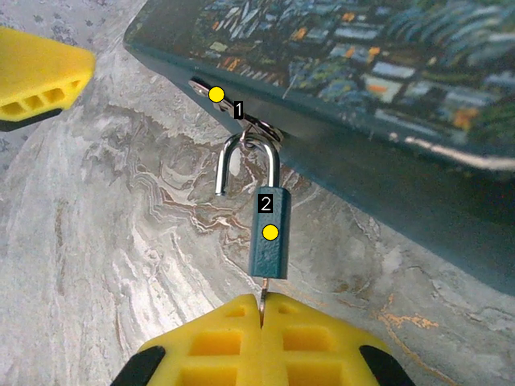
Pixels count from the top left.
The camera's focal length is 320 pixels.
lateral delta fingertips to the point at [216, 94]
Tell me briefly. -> 14 millimeters to the left or so.
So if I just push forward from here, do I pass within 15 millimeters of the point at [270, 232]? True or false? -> false
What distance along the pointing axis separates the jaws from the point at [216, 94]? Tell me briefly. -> Approx. 31 millimeters.
